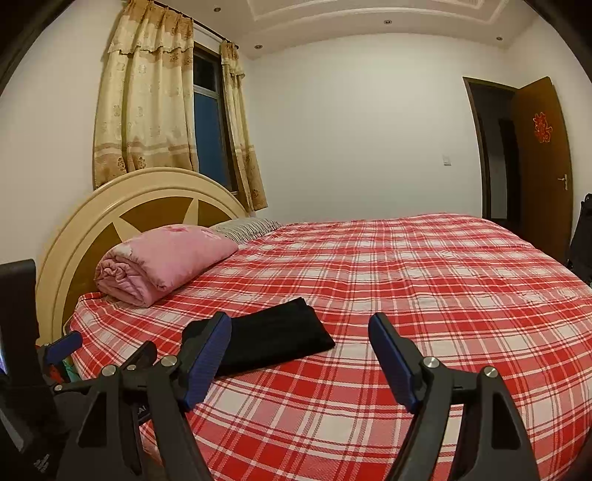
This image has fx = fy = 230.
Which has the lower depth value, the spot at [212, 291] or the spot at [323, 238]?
spot at [212, 291]
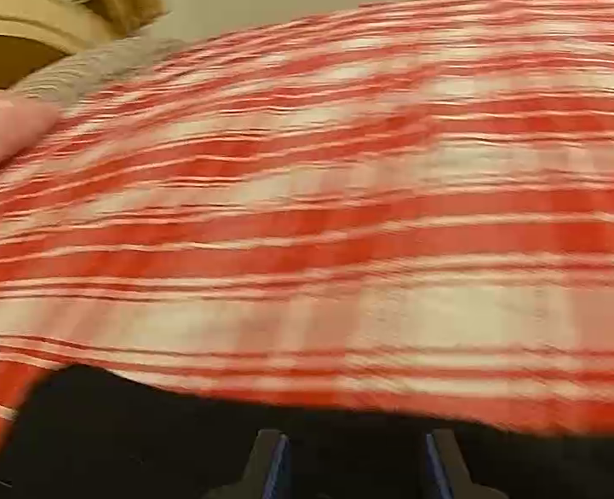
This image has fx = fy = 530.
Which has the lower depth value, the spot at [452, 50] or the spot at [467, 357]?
spot at [467, 357]
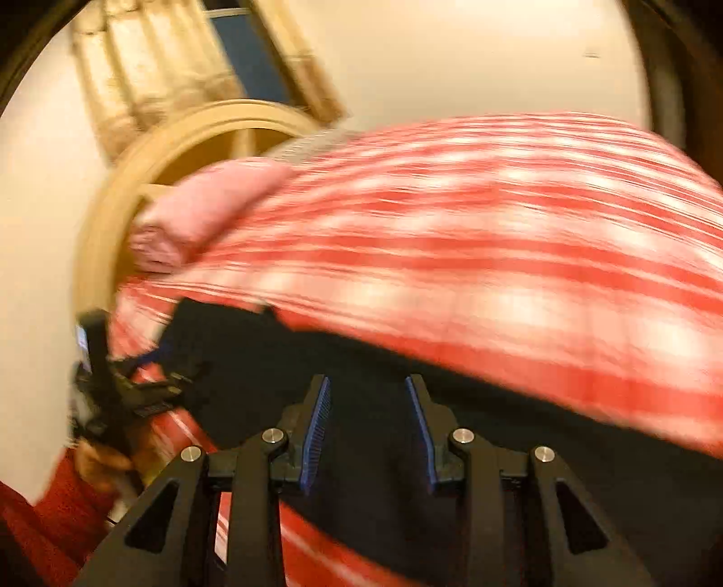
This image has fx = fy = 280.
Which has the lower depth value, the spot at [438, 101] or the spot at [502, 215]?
spot at [502, 215]
